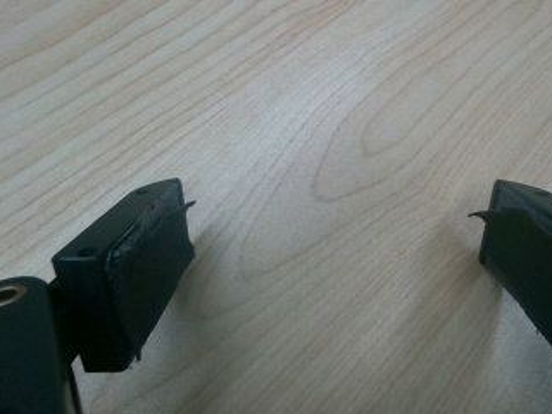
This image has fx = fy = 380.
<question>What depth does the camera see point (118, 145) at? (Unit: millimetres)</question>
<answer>Point (118, 145) sits about 121 mm away.</answer>
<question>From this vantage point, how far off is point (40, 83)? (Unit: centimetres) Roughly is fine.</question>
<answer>About 13 cm from the camera.</answer>
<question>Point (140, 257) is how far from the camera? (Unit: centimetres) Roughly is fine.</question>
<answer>7 cm or so.</answer>
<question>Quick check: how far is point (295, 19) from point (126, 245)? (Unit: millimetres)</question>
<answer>Looks like 109 mm.</answer>
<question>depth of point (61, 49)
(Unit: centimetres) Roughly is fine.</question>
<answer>Close to 14 cm.</answer>
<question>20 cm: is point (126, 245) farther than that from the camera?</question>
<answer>No</answer>
